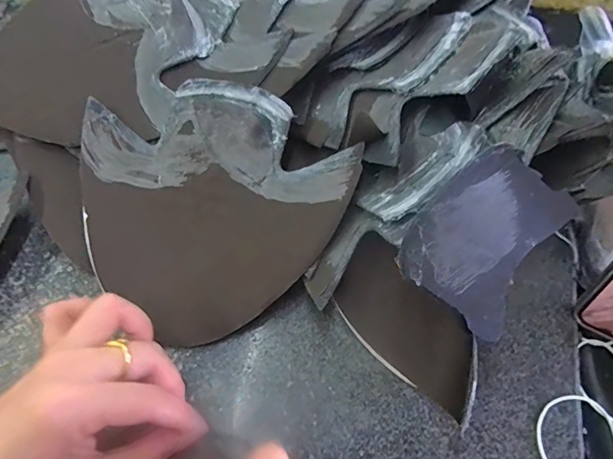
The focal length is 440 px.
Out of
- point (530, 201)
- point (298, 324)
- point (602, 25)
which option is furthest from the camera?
point (602, 25)

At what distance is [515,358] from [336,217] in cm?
14.4

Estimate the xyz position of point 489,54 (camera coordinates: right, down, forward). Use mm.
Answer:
(114, -109, 272)

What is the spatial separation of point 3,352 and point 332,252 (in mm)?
216

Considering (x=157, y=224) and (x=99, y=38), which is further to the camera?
(x=99, y=38)

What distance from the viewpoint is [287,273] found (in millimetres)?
275

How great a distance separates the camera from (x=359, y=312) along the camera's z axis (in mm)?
286

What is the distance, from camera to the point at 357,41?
327 millimetres

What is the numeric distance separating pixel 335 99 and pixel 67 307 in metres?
0.221

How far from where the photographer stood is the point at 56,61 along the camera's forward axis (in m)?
0.337

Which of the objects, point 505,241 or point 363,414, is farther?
point 363,414

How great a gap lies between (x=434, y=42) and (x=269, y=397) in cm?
26.2

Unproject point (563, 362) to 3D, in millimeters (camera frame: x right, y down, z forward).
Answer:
(163, 84, 277)

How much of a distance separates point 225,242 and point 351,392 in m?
0.123

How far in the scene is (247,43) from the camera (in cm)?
34.3

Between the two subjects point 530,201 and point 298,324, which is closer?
point 530,201

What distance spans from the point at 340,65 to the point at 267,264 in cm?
16.3

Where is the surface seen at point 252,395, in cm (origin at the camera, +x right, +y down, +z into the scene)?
(-3.2, 10.0, 26.4)

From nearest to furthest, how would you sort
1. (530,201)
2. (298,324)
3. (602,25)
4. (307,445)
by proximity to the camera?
(530,201) < (307,445) < (298,324) < (602,25)

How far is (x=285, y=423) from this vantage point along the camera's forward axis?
10.13 inches

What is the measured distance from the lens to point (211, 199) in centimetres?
29.8

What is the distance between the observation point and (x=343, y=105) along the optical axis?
31.3 cm

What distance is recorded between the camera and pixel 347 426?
0.257m
